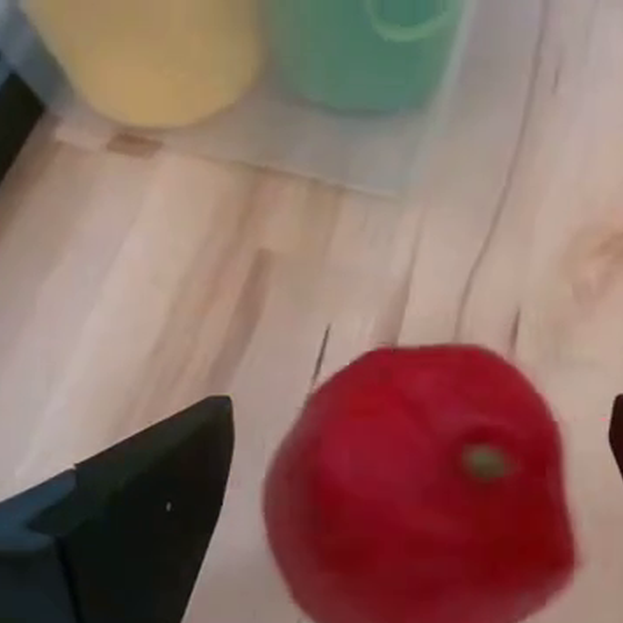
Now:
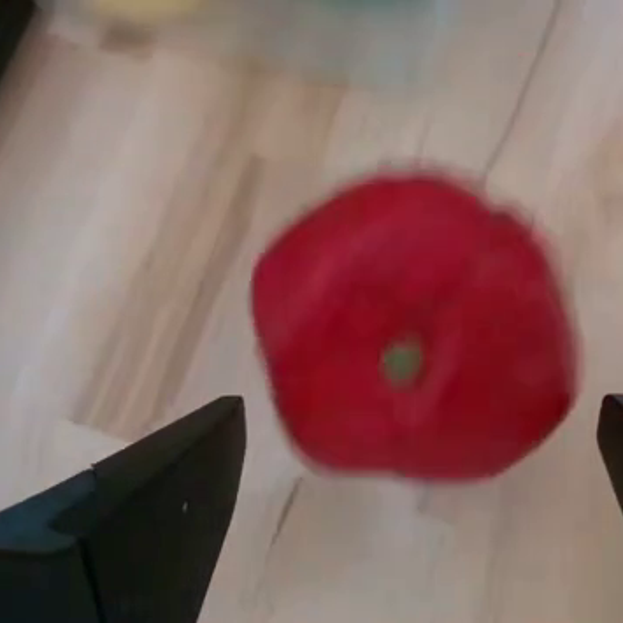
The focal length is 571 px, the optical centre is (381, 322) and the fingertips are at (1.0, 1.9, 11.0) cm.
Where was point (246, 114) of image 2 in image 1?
[253, 210]
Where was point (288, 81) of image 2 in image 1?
[293, 181]
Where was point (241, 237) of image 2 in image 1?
[253, 323]
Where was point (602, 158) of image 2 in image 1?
[572, 258]
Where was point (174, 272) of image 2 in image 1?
[186, 357]
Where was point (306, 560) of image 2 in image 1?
out of view
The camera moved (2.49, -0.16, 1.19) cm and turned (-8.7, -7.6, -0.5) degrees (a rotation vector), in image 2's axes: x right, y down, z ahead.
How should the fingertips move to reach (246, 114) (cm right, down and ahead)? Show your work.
Same point in image 1: (253, 210)
Lens distortion: small
Corrected for the turn = (253, 210) rotated by (8.7, 7.6, 0.5) degrees = (328, 119)
Disparity in x = 328 - 246 = 82 px
Pixels from centre = 328 - 381 = -53 px
Depth = (focal length * move right - pixels from centre * move ahead) / disparity = (571 * 2.49 - (-53) * 1.19) / 82 = (1421.79 - (-63.07)) / 82 = 1484.86 / 82 = 18.1 cm
Right of the camera = (x - centre x) * depth / focal length = (246 - 381) * 18.1 / 571 = -4.3 cm
Down from the camera = (y - centre y) * depth / focal length = (114 - 322) * 18.1 / 571 = -6.6 cm
Offset = (right, down, depth) - fingertips = (-4.3, -6.6, 18.1) - (1.0, 1.9, 11.0) = (-5.3, -8.5, 7.1) cm
If I closed now, would that point be between the fingertips? no
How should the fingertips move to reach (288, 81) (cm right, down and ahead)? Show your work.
Same point in image 1: (293, 181)
Lens distortion: small
Corrected for the turn = (293, 181) rotated by (8.7, 7.6, 0.5) degrees = (369, 86)
Disparity in x = 369 - 288 = 81 px
Pixels from centre = 369 - 381 = -12 px
Depth = (focal length * move right - pixels from centre * move ahead) / disparity = (571 * 2.49 - (-12) * 1.19) / 81 = (1421.79 - (-14.28)) / 81 = 1436.07 / 81 = 17.7 cm
Right of the camera = (x - centre x) * depth / focal length = (288 - 381) * 17.7 / 571 = -2.9 cm
Down from the camera = (y - centre y) * depth / focal length = (81 - 322) * 17.7 / 571 = -7.5 cm
Offset = (right, down, depth) - fingertips = (-2.9, -7.5, 17.7) - (1.0, 1.9, 11.0) = (-3.9, -9.4, 6.7) cm
If I closed now, would that point be between the fingertips? no
